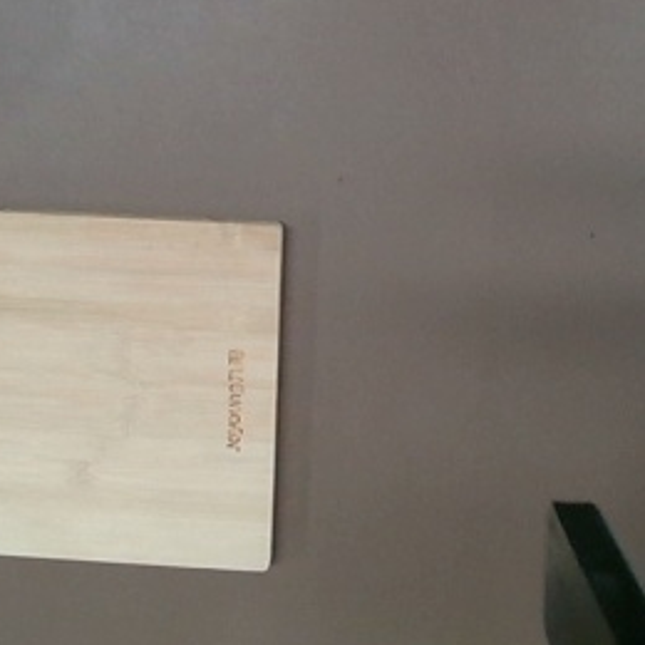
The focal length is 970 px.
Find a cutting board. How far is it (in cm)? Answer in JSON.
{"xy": [70, 380], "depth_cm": 63.8}
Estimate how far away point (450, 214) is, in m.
0.627
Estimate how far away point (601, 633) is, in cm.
11.9
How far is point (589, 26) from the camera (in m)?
0.608
